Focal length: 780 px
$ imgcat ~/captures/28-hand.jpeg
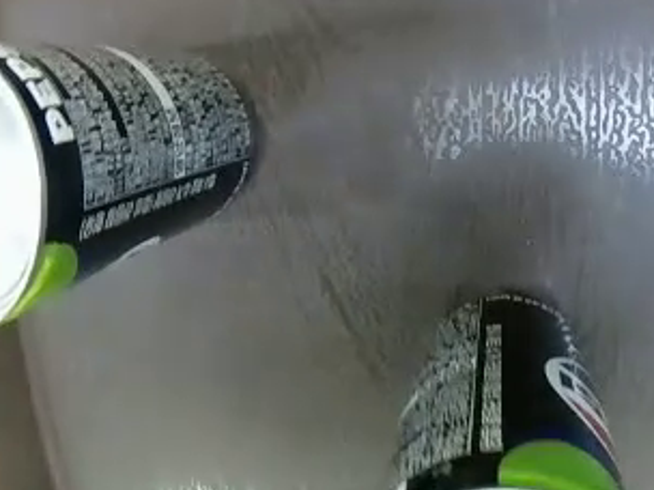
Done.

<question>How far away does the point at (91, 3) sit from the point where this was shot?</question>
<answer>23.7 centimetres</answer>
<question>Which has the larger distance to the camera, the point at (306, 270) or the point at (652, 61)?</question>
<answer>The point at (306, 270)</answer>
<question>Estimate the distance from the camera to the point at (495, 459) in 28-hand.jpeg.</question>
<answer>12.6 centimetres</answer>
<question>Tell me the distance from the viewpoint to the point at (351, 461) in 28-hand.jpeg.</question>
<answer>25.0 centimetres</answer>
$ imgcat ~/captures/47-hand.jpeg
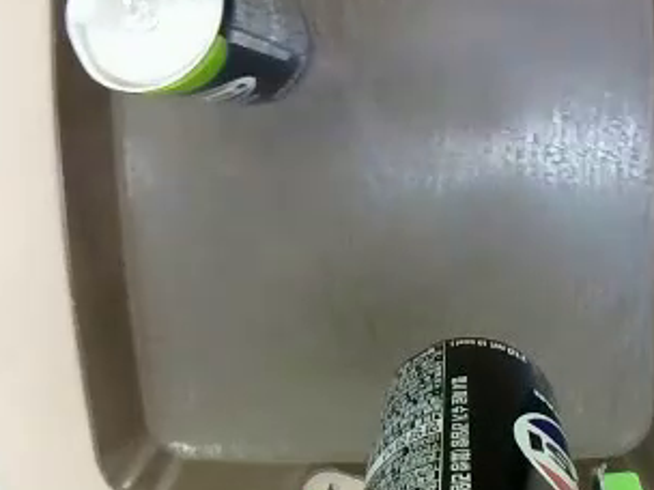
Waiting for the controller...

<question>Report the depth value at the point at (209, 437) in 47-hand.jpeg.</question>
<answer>37.7 centimetres</answer>
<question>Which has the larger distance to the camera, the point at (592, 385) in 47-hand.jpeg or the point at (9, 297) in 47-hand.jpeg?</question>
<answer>The point at (9, 297) in 47-hand.jpeg</answer>
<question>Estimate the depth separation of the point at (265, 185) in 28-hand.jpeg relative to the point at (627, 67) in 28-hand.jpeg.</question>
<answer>3.1 centimetres</answer>
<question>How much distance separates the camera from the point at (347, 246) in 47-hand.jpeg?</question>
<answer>34.8 centimetres</answer>
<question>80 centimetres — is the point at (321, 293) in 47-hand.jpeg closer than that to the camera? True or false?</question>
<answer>True</answer>
